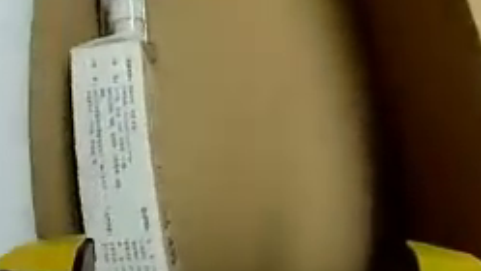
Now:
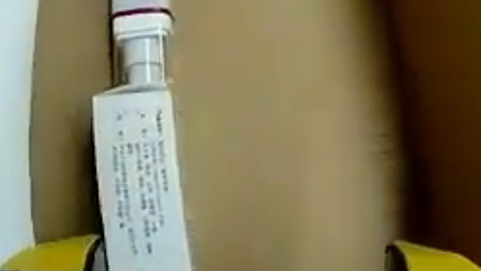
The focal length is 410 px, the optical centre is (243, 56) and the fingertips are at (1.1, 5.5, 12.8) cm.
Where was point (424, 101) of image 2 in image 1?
[388, 59]
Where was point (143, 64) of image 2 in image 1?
[128, 19]
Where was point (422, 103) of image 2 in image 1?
[387, 61]
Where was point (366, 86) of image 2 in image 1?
[334, 52]
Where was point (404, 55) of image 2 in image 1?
[370, 23]
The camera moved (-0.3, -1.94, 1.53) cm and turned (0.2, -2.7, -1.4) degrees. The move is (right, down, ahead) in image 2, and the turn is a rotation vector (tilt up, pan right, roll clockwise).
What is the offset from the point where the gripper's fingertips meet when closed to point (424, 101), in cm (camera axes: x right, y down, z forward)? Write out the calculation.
Match in image 1: (388, 59)
Lens distortion: too large to triangulate
Estimated depth ≈ 17.9 cm
Right of the camera ≈ 8.5 cm
Down from the camera ≈ 2.1 cm
From the fingertips = (right, down, depth) - fingertips = (8.5, 2.1, 17.9) - (1.1, 5.5, 12.8) = (7.4, -3.4, 5.1) cm
Would the fingertips close on that exact spot? no
